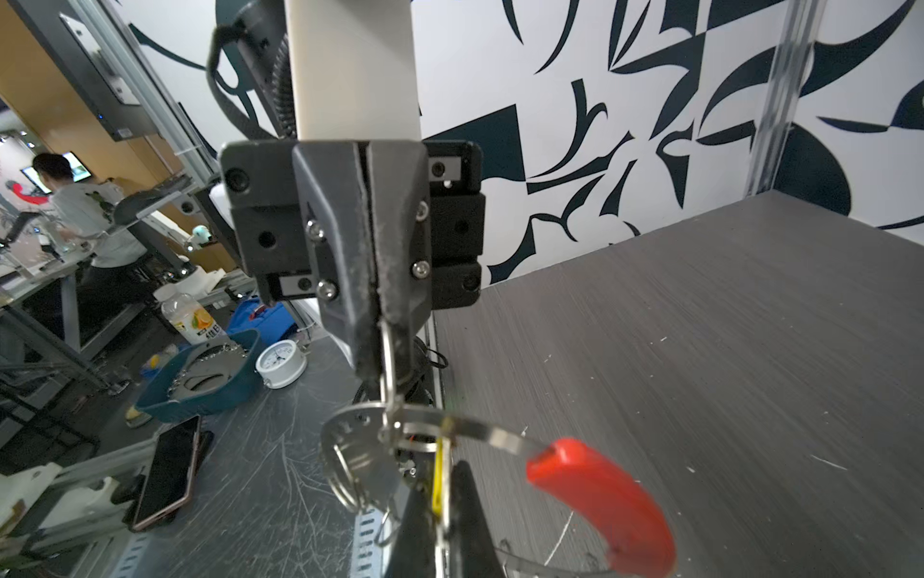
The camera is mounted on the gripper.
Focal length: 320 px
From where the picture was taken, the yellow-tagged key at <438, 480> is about 0.08 metres away.
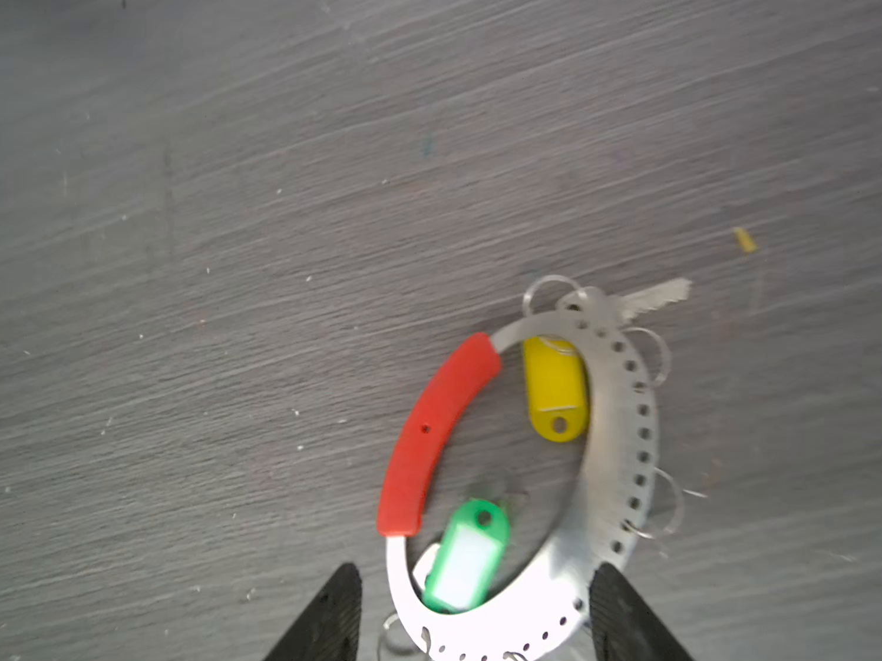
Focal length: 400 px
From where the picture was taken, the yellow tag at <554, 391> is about 0.16 metres away.
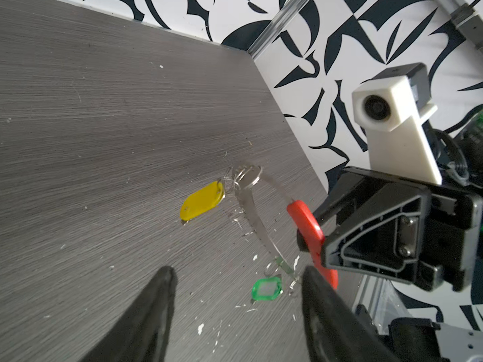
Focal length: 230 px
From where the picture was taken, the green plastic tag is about 0.37 metres away.
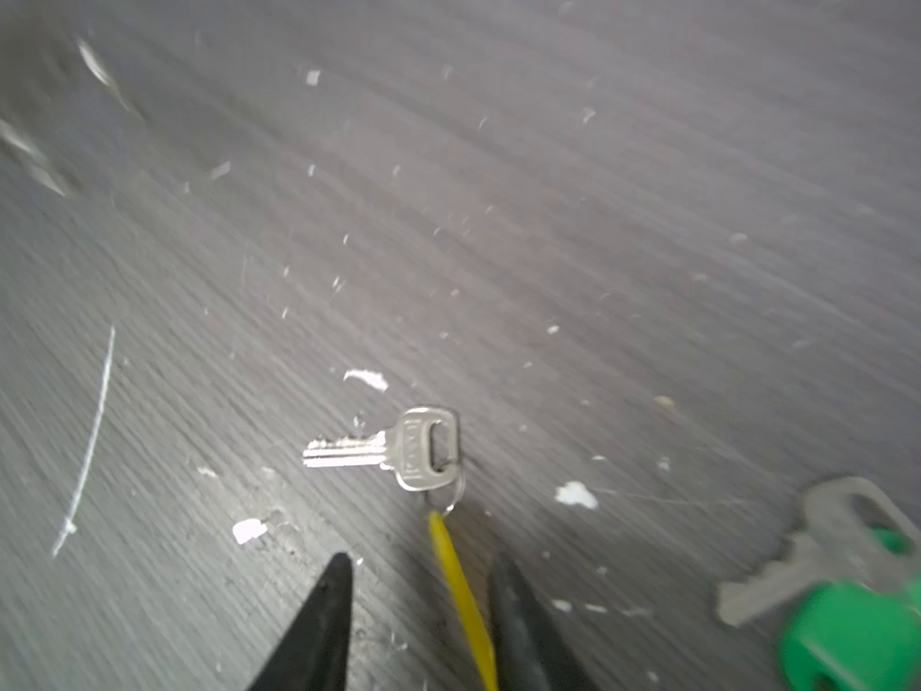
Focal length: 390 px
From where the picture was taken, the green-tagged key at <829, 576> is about 0.10 metres away.
